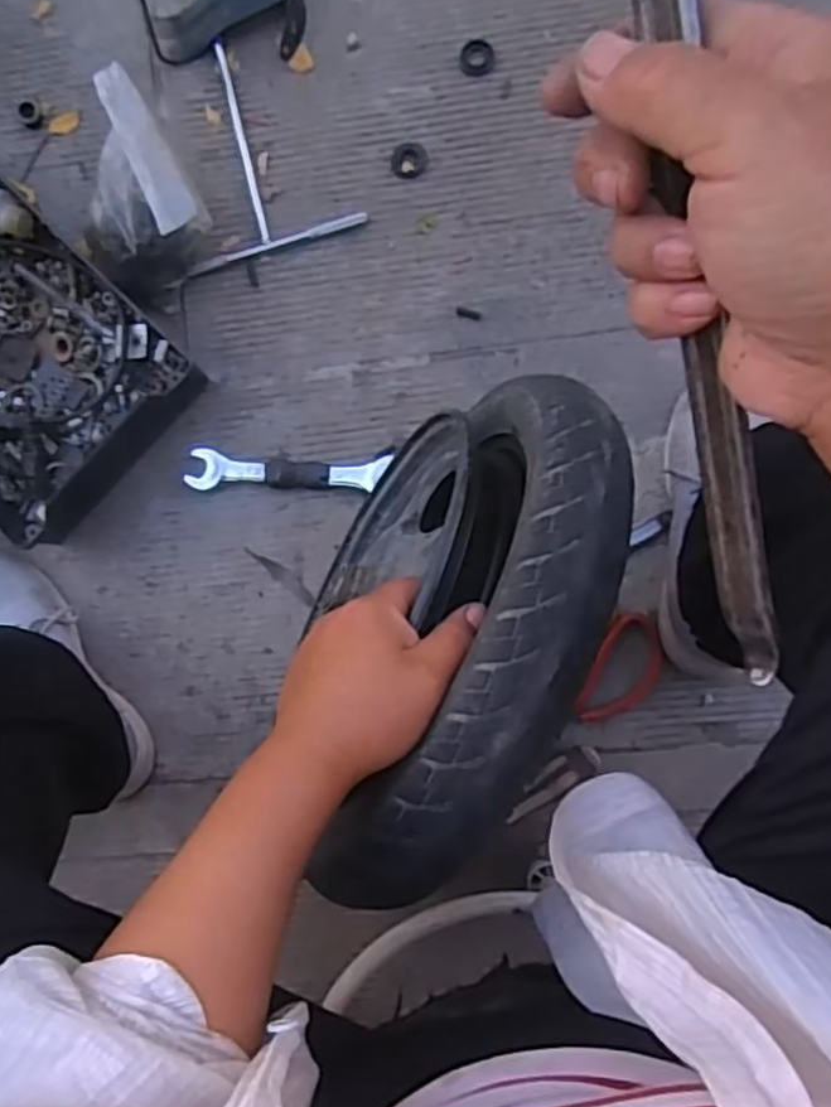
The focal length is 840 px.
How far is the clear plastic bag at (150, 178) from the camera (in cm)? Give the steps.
Edge pixels: (93, 77), (199, 261)
True size ≈ 17.6 cm
Size in pixels = √((199 − 93)² + (261 − 77)²) = 212 px
Distance from the camera = focal length × true size ÷ size in pixels = 840 × 17.6 ÷ 212 = 69.7 cm
